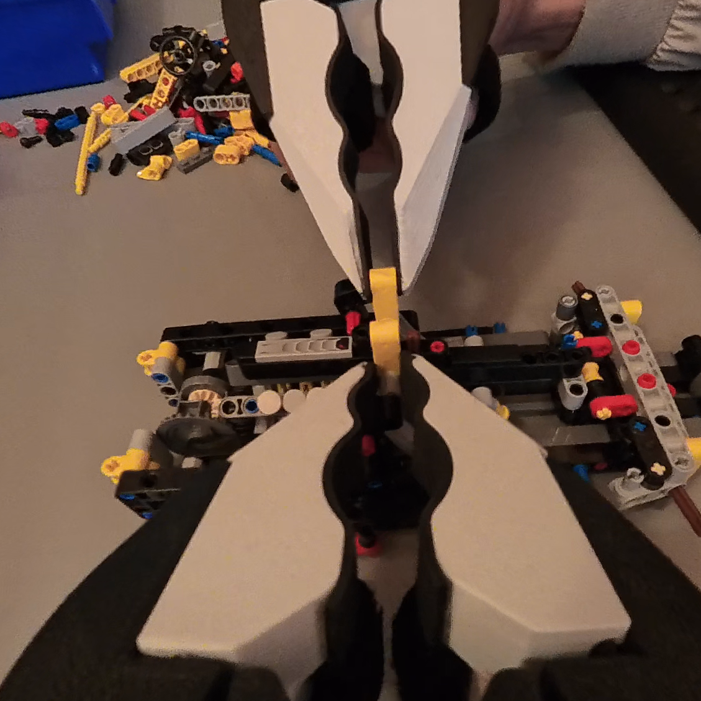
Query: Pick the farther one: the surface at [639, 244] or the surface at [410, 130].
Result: the surface at [639, 244]
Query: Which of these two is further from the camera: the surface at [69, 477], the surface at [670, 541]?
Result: the surface at [69, 477]
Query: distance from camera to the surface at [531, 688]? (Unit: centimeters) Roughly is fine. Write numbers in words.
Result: five centimetres
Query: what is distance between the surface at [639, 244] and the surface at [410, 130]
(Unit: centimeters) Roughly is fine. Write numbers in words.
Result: fifteen centimetres
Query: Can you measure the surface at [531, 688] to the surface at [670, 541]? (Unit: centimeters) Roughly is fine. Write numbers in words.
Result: fourteen centimetres
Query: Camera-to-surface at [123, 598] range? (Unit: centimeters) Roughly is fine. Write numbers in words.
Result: seven centimetres
